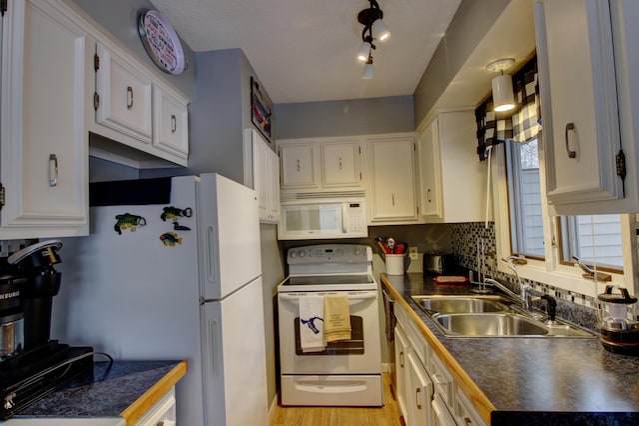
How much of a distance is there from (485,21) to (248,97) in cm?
144

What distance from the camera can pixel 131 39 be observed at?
147cm

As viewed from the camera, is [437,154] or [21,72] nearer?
[21,72]

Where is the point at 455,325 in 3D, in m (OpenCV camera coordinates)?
(0.74, 0.61, 1.74)

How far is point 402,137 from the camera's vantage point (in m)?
2.86

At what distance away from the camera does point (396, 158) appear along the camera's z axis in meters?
2.86

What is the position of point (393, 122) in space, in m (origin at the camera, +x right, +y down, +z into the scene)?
(0.69, -0.84, 2.97)

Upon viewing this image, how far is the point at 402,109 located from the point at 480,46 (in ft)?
4.88

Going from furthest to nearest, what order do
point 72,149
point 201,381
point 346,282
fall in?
point 346,282, point 201,381, point 72,149

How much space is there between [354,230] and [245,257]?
50.6 inches

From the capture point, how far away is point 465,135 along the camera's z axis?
2.22 metres

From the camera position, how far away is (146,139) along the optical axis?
1547mm

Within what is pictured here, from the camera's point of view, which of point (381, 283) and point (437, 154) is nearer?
point (437, 154)

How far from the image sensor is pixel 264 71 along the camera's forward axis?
7.79 feet

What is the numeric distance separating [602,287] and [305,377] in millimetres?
2004

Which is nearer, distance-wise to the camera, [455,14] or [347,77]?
[455,14]

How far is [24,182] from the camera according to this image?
0.92m

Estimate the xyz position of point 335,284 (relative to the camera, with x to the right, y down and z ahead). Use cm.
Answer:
(13, 58, 259)

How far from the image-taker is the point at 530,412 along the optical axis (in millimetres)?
788

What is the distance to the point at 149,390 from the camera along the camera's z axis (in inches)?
41.0

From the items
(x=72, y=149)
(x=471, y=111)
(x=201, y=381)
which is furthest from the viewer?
(x=471, y=111)

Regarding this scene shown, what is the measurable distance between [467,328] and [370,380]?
3.49 ft

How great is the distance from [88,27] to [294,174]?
1.84m
